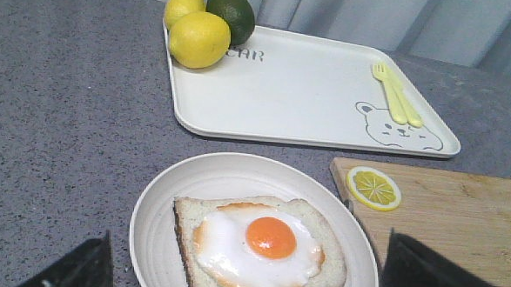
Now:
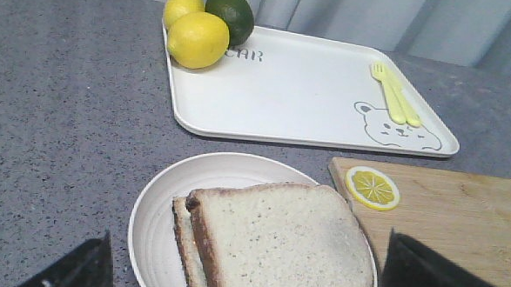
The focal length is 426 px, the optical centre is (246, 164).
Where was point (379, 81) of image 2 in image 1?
[381, 81]
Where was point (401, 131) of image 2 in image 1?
[403, 131]
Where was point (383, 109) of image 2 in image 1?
[384, 109]
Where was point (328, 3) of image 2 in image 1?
[329, 2]
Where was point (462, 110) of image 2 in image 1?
[463, 110]
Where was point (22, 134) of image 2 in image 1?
[22, 134]
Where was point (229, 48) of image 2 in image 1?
[230, 48]
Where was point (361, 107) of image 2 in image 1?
[362, 107]
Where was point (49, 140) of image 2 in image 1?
[50, 140]
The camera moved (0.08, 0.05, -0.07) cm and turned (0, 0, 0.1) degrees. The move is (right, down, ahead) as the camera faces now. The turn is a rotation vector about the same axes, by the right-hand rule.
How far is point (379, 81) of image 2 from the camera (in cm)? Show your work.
In image 1: (381, 81)
Lens distortion: small
Without the rotation = (381, 81) rotated by (0, 0, -0.1) degrees = (381, 81)
Parallax in x = 381 - 379 = 2 px, too small to triangulate
Depth: about 66.4 cm
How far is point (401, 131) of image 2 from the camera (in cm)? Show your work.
In image 1: (403, 131)
Lens distortion: small
Without the rotation = (403, 131) rotated by (0, 0, -0.1) degrees = (403, 131)
Parallax in x = 403 - 401 = 2 px, too small to triangulate
Depth: about 57.5 cm
